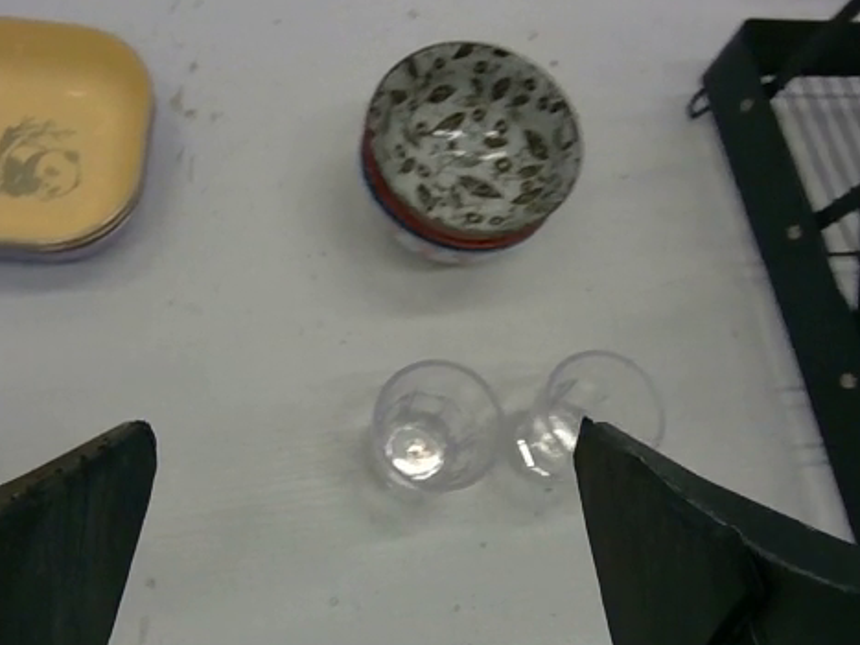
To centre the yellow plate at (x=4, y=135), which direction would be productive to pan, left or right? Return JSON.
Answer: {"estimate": "left"}
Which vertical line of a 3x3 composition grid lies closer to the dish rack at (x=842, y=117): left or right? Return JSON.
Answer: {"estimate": "right"}
